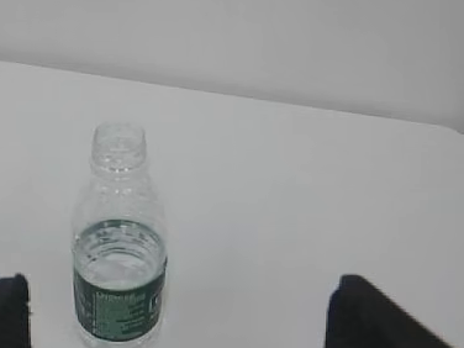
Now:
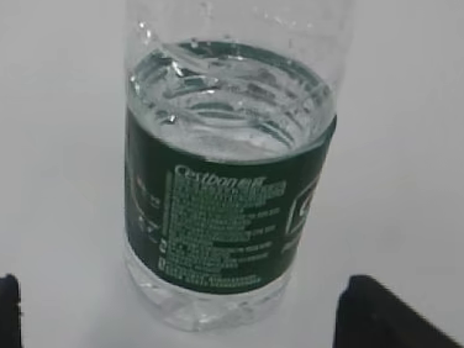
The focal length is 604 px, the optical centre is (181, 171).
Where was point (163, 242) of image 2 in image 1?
[94, 321]
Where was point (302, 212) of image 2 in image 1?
[157, 301]
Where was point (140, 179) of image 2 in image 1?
[81, 294]
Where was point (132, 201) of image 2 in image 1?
[78, 302]
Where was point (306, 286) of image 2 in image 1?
[171, 328]
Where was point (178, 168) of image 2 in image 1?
[97, 293]
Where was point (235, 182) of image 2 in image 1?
[122, 297]
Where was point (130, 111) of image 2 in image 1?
[74, 267]
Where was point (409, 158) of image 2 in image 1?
[232, 244]
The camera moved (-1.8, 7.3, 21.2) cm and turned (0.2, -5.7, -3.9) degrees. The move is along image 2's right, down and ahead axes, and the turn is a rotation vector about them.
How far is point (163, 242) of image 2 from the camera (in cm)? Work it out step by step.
Match in image 1: (94, 321)
Lens distortion: small
With the camera's turn undone = (94, 321) rotated by (-0.2, 5.7, 3.9) degrees = (145, 318)
Parallax in y = 318 - 242 = 76 px
Pixels from centre = 318 - 171 = 147 px
Depth = (focal length × move down - pixels from centre × move ahead) / parallax = (604 × 7.3 - 147 × 21.2) / 76 = (4409.2 - 3116.4) / 76 = 1292.8 / 76 = 17.0 cm
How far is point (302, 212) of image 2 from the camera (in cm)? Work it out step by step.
Match in image 1: (157, 301)
Lens distortion: small
With the camera's turn undone = (157, 301) rotated by (-0.2, 5.7, 3.9) degrees = (208, 303)
Parallax in x = 208 - 302 = -94 px
Pixels from centre = 208 - 181 = 27 px
Depth = (focal length × move right - pixels from centre × move ahead) / parallax = (604 × (-1.8) - 27 × 21.2) / (-94) = (-1087.2 - 572.4) / (-94) = -1659.6 / (-94) = 17.7 cm
